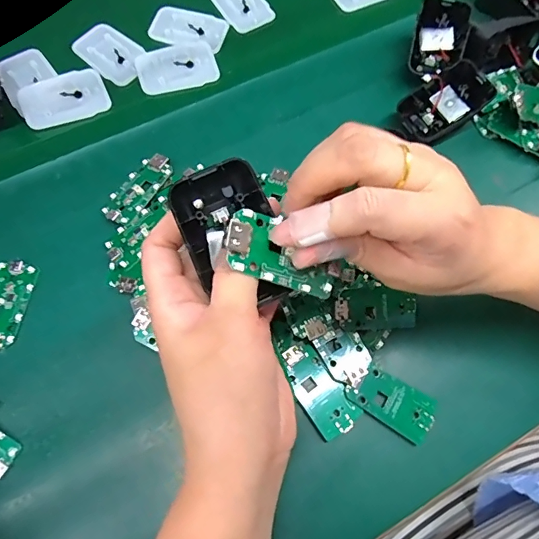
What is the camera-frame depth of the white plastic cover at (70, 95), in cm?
36.3
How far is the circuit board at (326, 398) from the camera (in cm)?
28.6
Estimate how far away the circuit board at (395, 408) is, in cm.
28.7
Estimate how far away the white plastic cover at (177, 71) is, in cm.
38.1
